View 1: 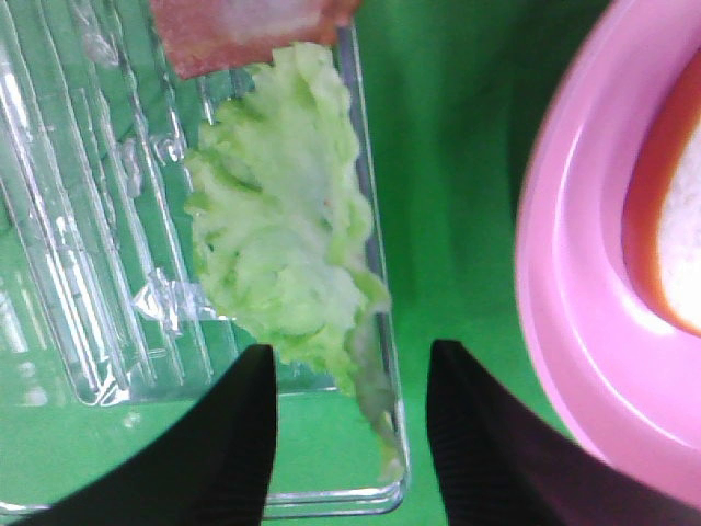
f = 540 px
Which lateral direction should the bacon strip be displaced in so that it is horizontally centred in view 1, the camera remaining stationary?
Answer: Right
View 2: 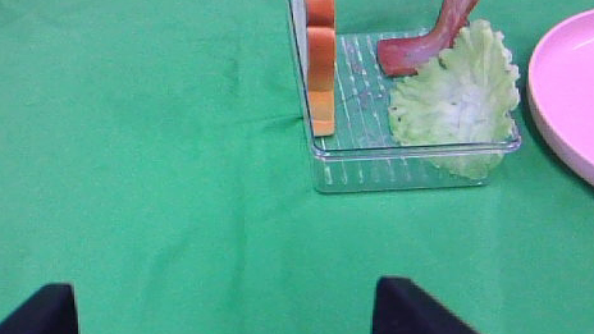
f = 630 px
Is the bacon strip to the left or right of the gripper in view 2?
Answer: Right
